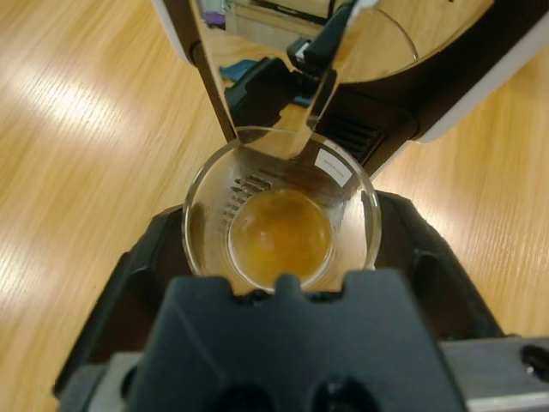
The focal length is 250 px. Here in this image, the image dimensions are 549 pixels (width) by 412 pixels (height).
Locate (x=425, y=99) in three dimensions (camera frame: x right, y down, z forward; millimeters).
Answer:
(44, -37, 76)

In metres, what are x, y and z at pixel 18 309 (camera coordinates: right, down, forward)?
(-0.194, 0.064, 0.182)

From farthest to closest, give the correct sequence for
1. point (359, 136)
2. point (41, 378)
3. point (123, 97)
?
1. point (123, 97)
2. point (41, 378)
3. point (359, 136)

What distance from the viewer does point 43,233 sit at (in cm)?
19.3

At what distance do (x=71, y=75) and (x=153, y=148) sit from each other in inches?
4.20

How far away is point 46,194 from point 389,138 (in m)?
0.249

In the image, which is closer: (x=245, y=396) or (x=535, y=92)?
(x=245, y=396)

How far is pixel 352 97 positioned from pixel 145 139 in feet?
0.621

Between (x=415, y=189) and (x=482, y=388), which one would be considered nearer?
(x=482, y=388)

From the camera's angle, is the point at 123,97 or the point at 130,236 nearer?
the point at 130,236

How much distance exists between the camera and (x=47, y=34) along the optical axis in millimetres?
228

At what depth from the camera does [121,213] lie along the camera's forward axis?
19.9 cm

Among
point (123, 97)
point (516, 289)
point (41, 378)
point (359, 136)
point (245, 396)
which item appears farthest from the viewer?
point (123, 97)

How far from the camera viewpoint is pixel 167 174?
20.6 cm

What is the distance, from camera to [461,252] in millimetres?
202

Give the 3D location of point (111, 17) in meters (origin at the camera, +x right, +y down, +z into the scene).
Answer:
(-0.160, -0.194, 0.234)

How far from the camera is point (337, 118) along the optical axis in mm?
97

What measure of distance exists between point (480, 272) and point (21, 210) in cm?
36.6

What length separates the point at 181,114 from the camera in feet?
0.712

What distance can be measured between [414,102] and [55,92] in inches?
11.24

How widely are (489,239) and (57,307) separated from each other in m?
0.338

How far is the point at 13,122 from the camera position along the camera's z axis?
0.688 ft

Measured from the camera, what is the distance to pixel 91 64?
0.732ft
